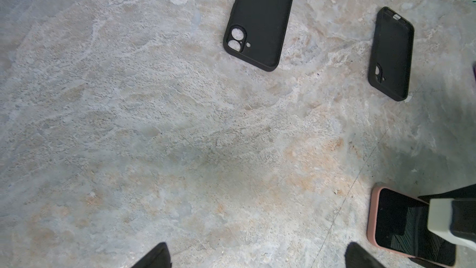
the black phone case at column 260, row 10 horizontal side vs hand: right
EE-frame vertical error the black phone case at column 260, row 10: up by 13 cm
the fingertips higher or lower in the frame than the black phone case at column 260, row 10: lower
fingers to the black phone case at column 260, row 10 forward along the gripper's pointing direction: 24 cm
